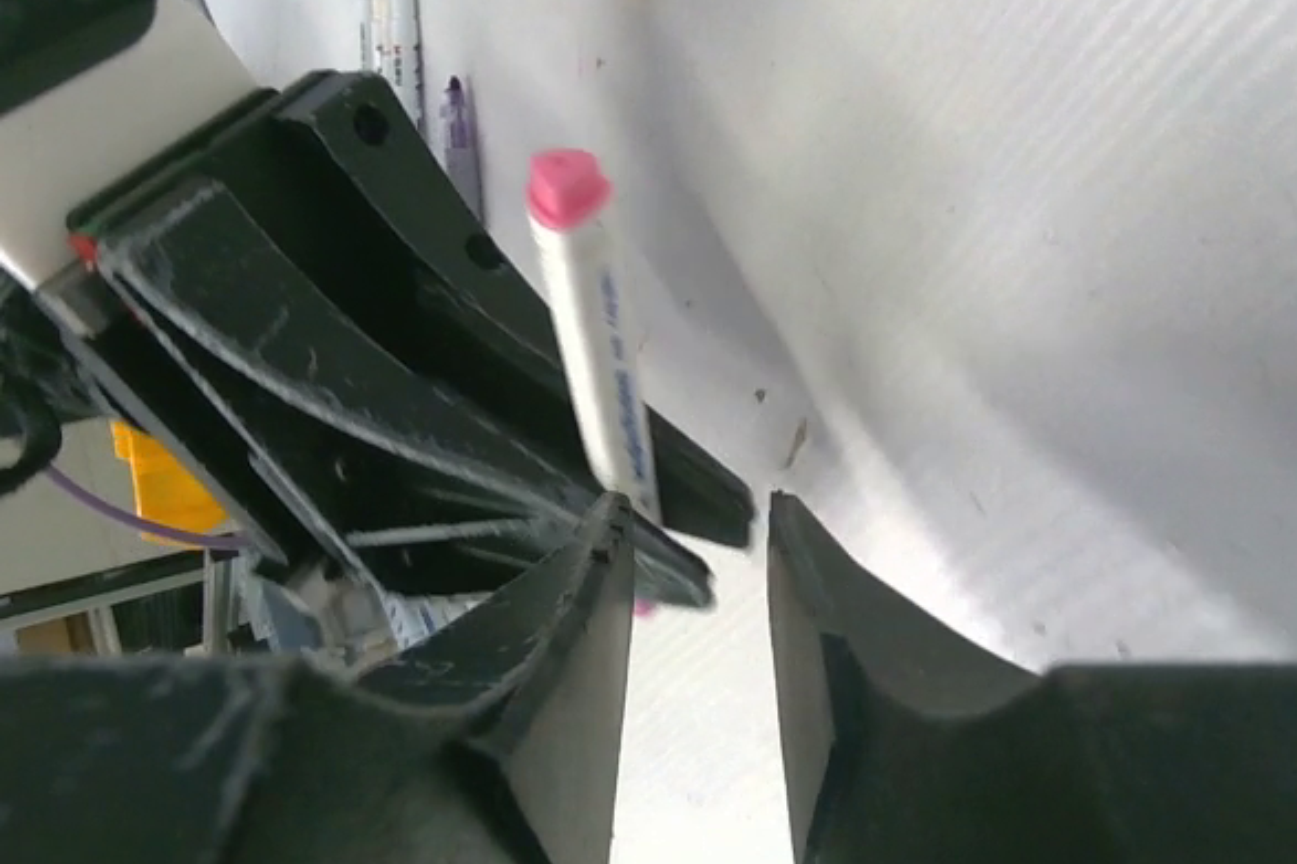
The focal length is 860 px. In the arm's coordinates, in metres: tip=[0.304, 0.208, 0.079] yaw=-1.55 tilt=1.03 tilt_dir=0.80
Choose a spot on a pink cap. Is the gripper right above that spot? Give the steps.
Pink cap: pixel (566, 188)
Where the gripper would land: (908, 454)
Offset right in the picture ≈ 0.000 m
Offset up in the picture ≈ 0.054 m
Picture right, in the arm's axes = (cos(yaw), sin(yaw)) = (cos(-1.55), sin(-1.55)) = (0.021, -1.000)
Picture up, in the arm's axes = (-sin(yaw), cos(yaw)) = (1.000, 0.021)
Move = offset right * picture right + offset up * picture up = 0.000 * (0.021, -1.000) + 0.054 * (1.000, 0.021) = (0.054, 0.001) m
Goal = tip + move = (0.304, 0.208) + (0.054, 0.001) = (0.358, 0.209) m
Length of the move = sqrt(0.054^2 + 0.001^2) = 0.054 m
Lined up (within 0.02 m)? 0.054 >= 0.02, so no
